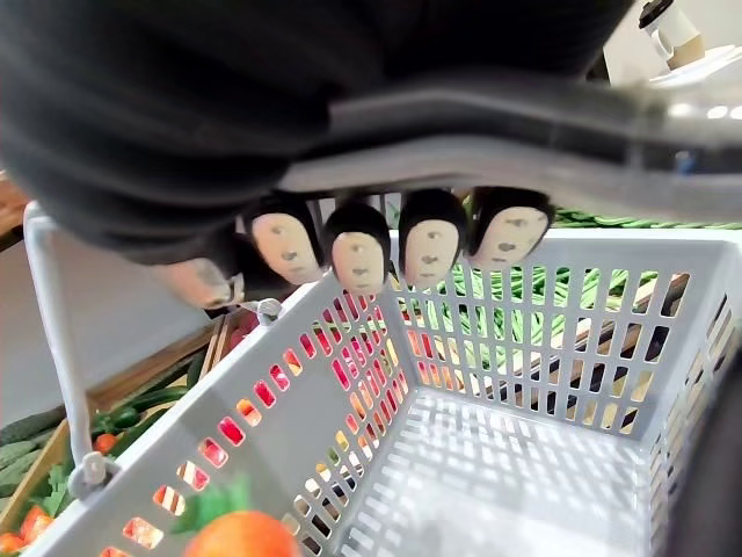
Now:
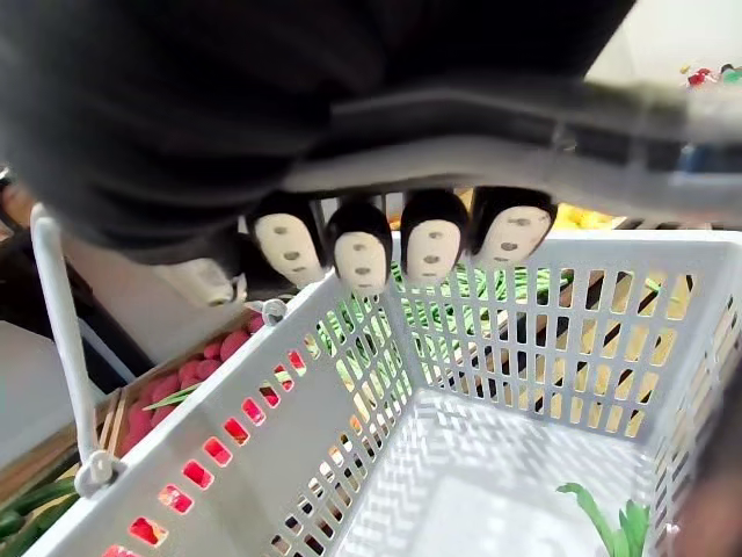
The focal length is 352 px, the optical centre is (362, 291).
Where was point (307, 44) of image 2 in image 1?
on the gripper
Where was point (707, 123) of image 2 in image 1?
on the gripper
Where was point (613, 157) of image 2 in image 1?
on the gripper
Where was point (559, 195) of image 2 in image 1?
on the gripper
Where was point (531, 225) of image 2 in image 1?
on the gripper
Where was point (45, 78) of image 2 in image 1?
on the gripper
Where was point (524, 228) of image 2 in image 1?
on the gripper
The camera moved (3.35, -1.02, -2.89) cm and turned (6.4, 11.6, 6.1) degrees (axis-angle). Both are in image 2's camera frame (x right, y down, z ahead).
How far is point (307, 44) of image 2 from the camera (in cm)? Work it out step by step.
Same point in image 1: it moves with the camera, so can't triangulate
Depth: about 4.7 cm
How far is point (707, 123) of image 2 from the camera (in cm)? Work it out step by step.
Same point in image 1: it moves with the camera, so can't triangulate
Depth: about 4.8 cm
